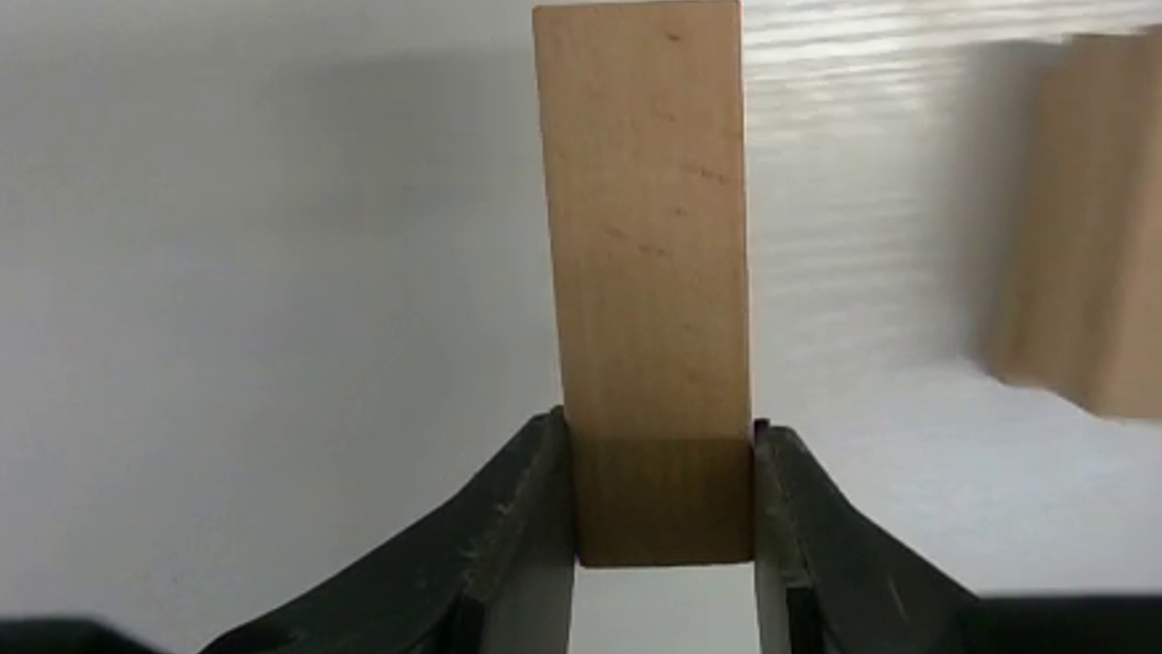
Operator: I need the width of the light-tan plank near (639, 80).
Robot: approximately 2.4 cm
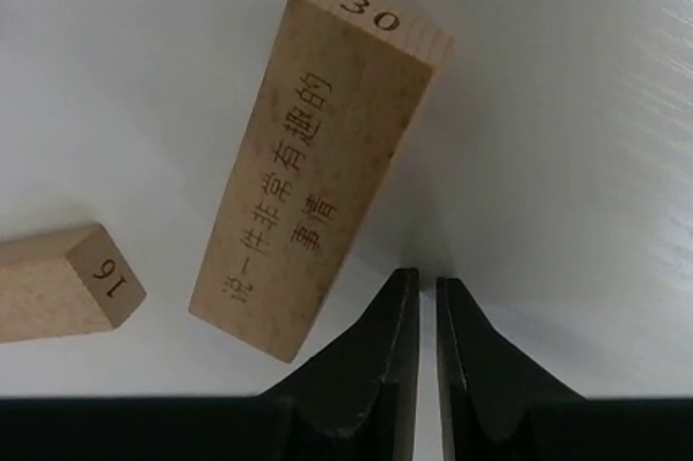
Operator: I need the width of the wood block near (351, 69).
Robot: approximately 2.4 cm
